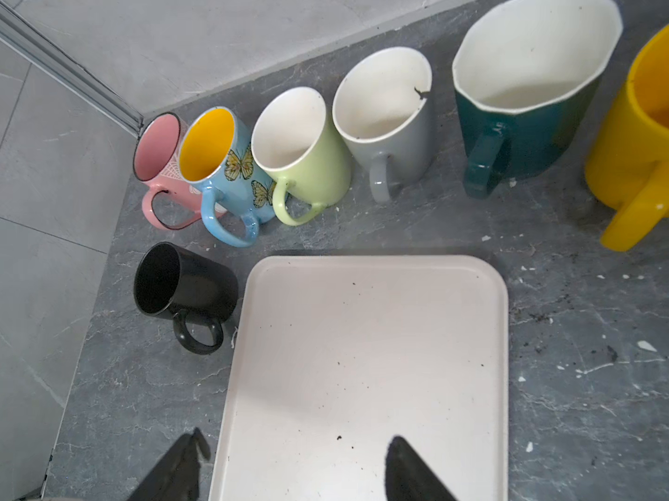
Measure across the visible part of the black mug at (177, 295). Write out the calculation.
Real size ≈ 11.9 cm
Opposite edges: (134, 277), (228, 317)
Apparent size = sqrt((228 - 134)^2 + (317 - 277)^2) = 102 px
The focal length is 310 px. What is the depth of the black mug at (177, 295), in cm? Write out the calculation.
Distance = focal length * real size / apparent size = 310 * 11.9 / 102 = 36.2 cm
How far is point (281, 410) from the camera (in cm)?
33.8
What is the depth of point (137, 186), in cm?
60.9
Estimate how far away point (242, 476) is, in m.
0.341
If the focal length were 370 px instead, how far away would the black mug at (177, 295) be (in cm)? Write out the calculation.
Distance = focal length * real size / apparent size = 370 * 11.9 / 102 = 43.2 cm
